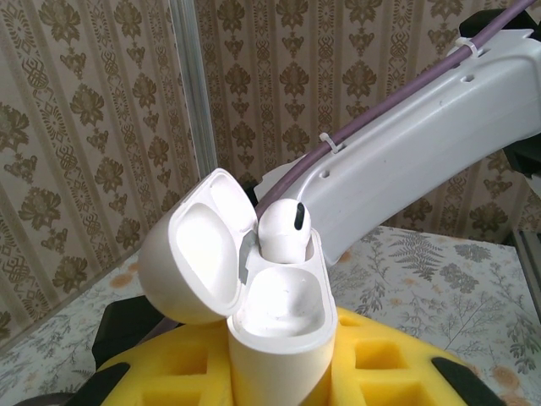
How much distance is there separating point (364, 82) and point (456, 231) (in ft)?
1.239

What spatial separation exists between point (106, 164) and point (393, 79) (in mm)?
582

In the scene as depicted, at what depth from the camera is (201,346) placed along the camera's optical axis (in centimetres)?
6.7

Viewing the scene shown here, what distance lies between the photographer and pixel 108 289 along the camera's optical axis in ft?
1.923

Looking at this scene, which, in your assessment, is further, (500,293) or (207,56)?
(207,56)

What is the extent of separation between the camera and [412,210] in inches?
28.98

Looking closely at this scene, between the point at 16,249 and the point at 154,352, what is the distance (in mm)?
584

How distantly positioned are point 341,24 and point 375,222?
1.847 ft

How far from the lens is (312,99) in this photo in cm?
71.9

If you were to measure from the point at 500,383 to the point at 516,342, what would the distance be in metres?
0.080

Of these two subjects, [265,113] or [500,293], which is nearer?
[500,293]

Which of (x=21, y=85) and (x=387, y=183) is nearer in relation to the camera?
(x=387, y=183)

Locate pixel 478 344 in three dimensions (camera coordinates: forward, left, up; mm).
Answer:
(441, -277, -191)

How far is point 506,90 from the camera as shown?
0.577ft

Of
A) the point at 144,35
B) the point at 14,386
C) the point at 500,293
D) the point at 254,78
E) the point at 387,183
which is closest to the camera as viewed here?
the point at 387,183

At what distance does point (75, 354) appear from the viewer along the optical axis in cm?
46.5

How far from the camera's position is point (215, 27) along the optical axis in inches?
28.94

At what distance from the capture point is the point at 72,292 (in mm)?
606

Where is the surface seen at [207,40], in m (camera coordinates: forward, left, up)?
(0.756, 0.152, 0.377)

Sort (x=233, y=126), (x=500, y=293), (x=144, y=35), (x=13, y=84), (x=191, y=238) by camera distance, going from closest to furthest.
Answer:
(x=191, y=238)
(x=13, y=84)
(x=500, y=293)
(x=144, y=35)
(x=233, y=126)

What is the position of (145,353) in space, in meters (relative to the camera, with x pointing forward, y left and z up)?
(0.066, 0.026, -0.030)

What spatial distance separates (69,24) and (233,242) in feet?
2.096

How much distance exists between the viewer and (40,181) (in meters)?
0.528
